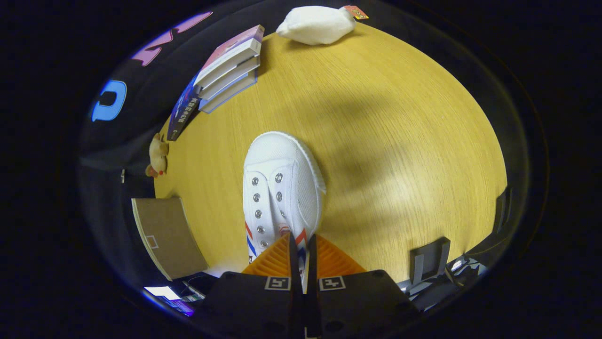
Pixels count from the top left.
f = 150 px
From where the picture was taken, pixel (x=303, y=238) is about 5.1 inches away.
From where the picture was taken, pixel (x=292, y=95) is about 8.7 inches away.
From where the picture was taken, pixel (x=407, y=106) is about 6.0 inches away.
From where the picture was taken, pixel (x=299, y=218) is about 5.2 inches away.
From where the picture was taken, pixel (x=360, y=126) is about 7.1 inches away.
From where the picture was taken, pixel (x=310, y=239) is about 5.3 inches away.
